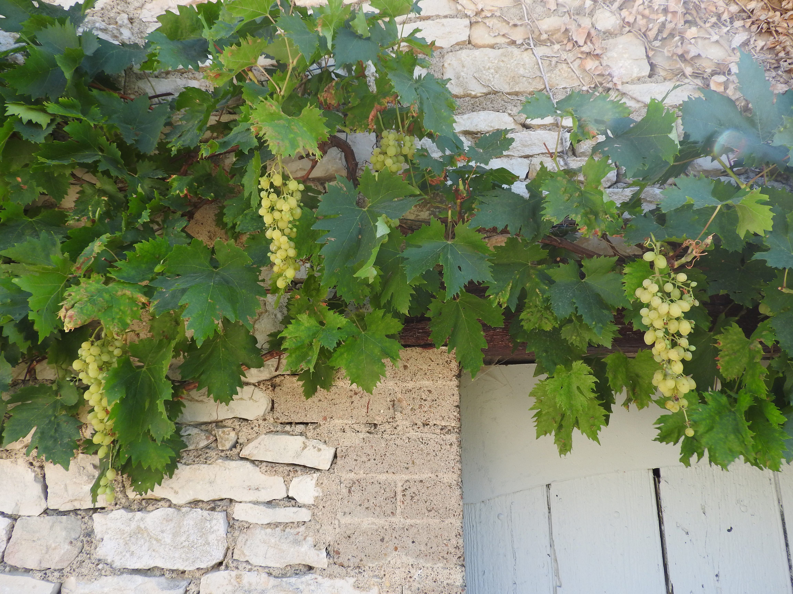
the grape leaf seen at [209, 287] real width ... 15.0 cm
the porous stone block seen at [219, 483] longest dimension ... 22.1 cm
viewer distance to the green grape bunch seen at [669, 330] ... 84.9 cm
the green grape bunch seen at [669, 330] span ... 23.2 cm
